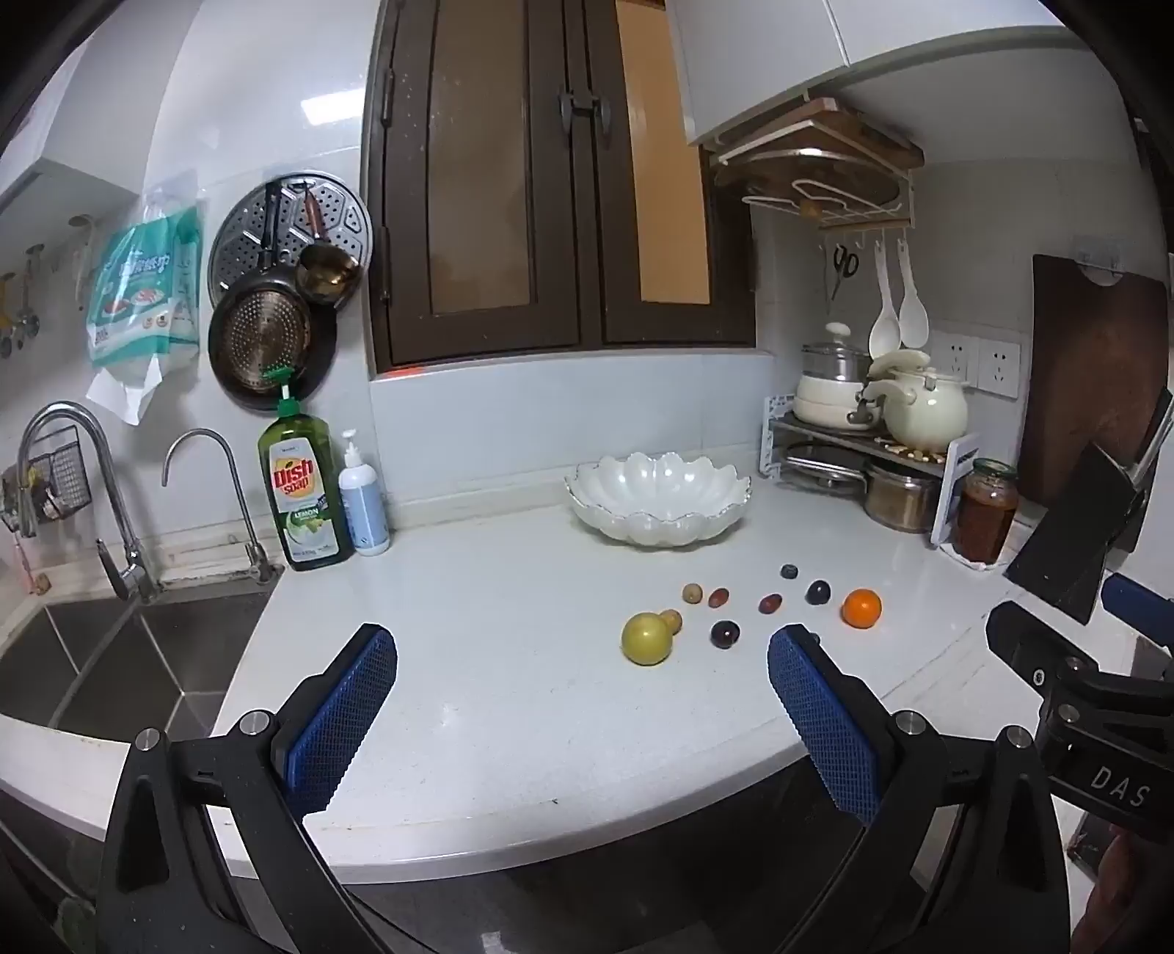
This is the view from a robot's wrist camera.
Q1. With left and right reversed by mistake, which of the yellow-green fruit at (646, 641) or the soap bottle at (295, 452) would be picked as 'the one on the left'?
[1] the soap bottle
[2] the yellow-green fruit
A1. 2

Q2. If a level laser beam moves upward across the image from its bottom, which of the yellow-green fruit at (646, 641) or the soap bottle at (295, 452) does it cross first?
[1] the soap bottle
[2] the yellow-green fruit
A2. 2

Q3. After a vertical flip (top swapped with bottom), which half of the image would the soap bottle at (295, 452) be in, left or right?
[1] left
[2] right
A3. 1

